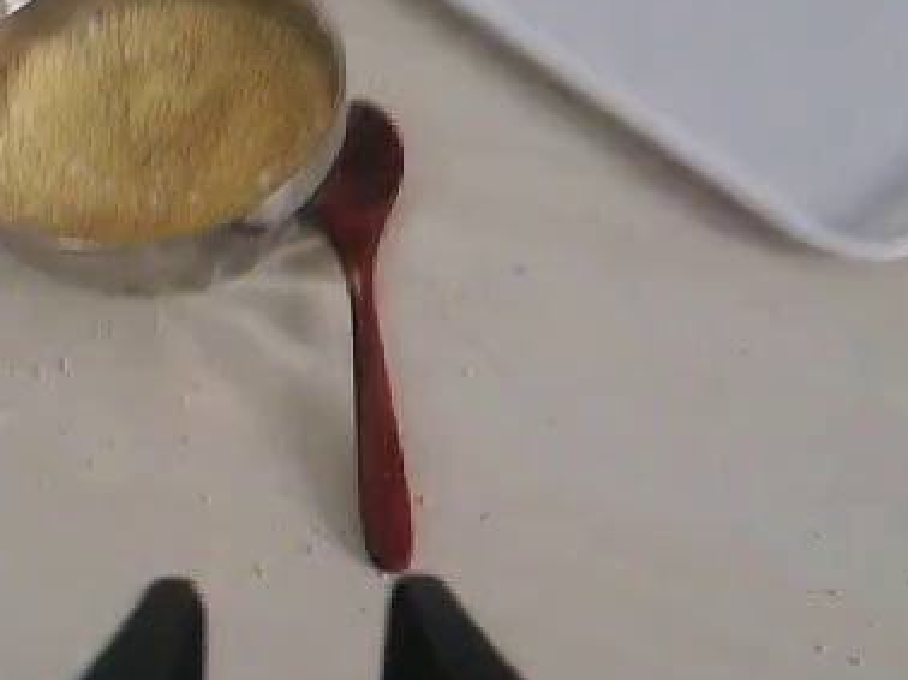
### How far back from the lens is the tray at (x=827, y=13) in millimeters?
452

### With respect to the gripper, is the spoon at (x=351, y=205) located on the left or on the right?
right

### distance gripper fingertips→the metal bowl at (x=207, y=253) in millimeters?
260

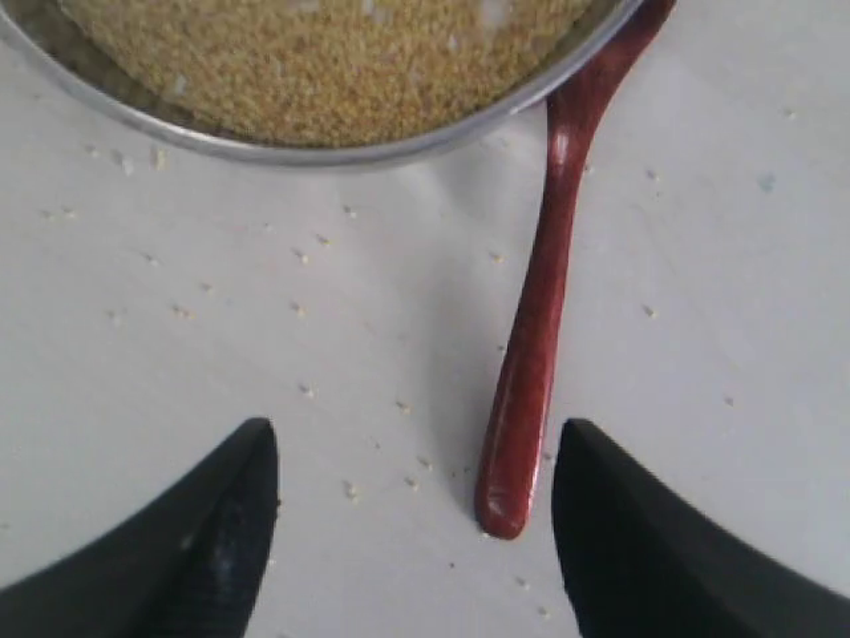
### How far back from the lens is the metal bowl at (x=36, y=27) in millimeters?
127

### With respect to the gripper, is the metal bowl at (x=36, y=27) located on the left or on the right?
left

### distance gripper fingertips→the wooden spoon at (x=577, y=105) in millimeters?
100

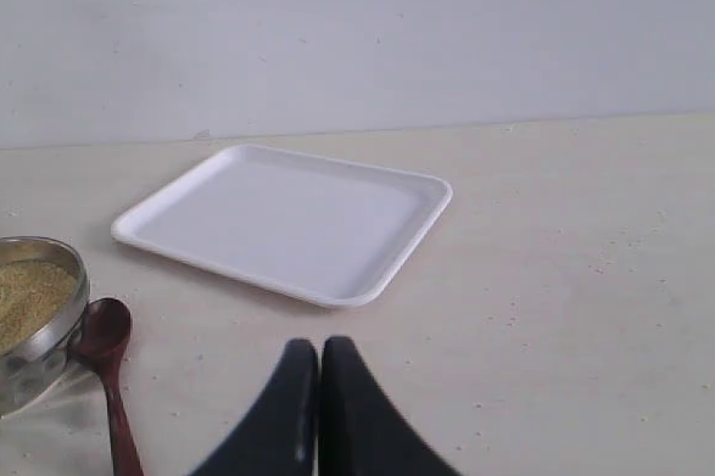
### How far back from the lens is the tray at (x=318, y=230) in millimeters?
510

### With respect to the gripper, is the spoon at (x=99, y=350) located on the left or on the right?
left

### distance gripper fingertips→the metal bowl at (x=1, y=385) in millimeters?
283

